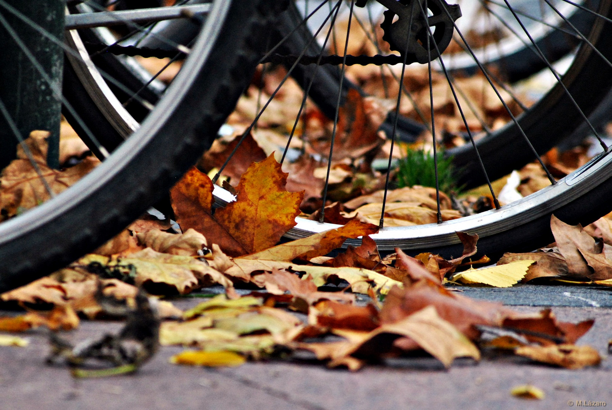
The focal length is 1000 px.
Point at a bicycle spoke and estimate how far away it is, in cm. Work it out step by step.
Position in the image: (308, 89)
Endpoints: (281, 163), (339, 8)
Apparent span = √((339 − 281)² + (163 − 8)²) = 165 px
Physical span ≈ 13.3 cm
Depth = focal length × physical span / apparent span = 1000 × 13.3 / 165 = 80.6 cm
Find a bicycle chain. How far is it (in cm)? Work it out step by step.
Position in the image: (270, 57)
Endpoints: (87, 48), (410, 62)
Apparent span = √((410 − 87)² + (62 − 48)²) = 323 px
Physical span ≈ 26.1 cm
Depth = focal length × physical span / apparent span = 1000 × 26.1 / 323 = 80.8 cm
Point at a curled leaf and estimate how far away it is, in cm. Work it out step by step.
Position in the image: (562, 355)
Endpoints: (514, 351), (601, 358)
Apparent span = √((601 − 514)² + (358 − 351)²) = 87 px
Physical span ≈ 4.8 cm
Depth = focal length × physical span / apparent span = 1000 × 4.8 / 87 = 55.2 cm
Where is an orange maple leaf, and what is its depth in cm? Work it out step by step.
Position in the image: (241, 214)
Endpoints: (173, 209), (298, 207)
Apparent span = √((298 − 173)² + (209 − 207)²) = 125 px
Physical span ≈ 9.0 cm
Depth = focal length × physical span / apparent span = 1000 × 9.0 / 125 = 72.0 cm
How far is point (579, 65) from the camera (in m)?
0.890
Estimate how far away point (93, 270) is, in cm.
61.7
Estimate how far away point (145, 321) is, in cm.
50.7
